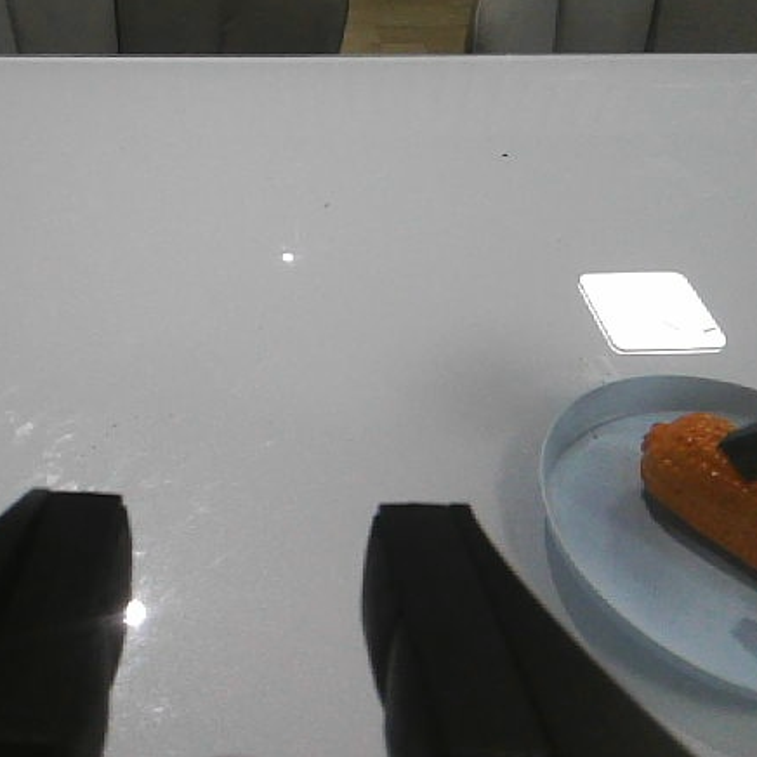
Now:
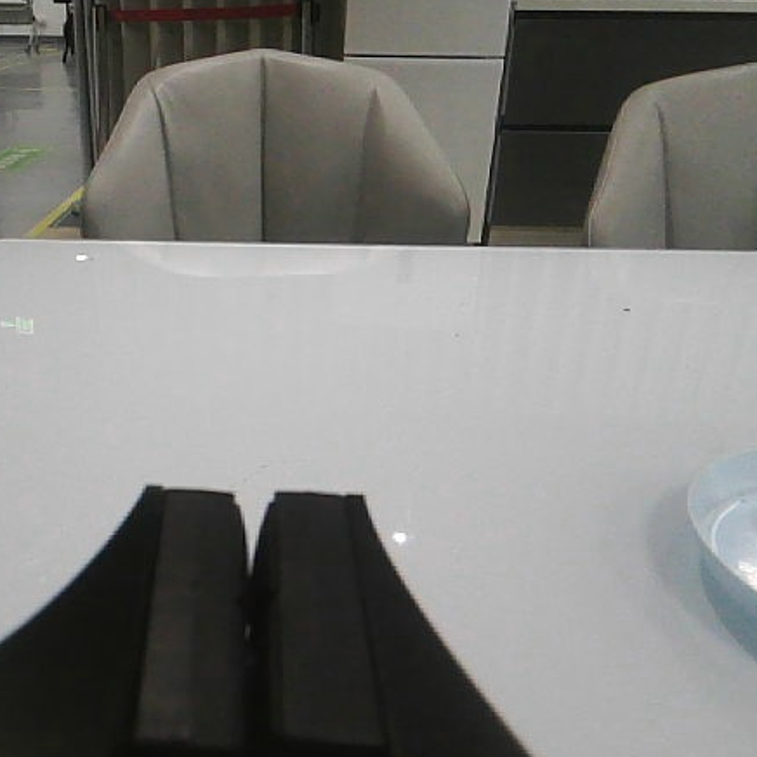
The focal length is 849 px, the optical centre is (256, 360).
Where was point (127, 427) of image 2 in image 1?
out of view
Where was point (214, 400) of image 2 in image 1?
[64, 319]
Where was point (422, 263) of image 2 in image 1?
[296, 84]
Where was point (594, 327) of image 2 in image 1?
[471, 185]
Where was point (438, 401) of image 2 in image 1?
[305, 308]
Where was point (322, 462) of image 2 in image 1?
[182, 408]
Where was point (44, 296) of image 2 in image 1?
out of view
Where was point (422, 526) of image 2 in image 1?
[283, 494]
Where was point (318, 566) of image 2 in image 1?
on the gripper
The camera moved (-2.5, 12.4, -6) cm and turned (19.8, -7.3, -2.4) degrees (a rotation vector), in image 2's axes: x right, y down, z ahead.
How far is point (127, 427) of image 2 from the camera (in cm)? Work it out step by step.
In image 1: out of view, so can't triangulate
Depth by eye ≈ 53.0 cm
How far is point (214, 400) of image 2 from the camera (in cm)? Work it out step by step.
In image 1: (64, 319)
Lens distortion: small
With the camera's turn undone = (64, 319) rotated by (-19.8, 7.3, 2.4) degrees = (166, 612)
Shift in y = 612 − 400 = 212 px
Pixels from centre = 612 − 360 = 252 px
Depth = (focal length × move down − pixels from centre × move ahead) ÷ shift = (849 × 12.4 − 252 × (-6)) ÷ 212 = (10527.6 − (-1512)) ÷ 212 = 12039.6 ÷ 212 = 56.8 cm
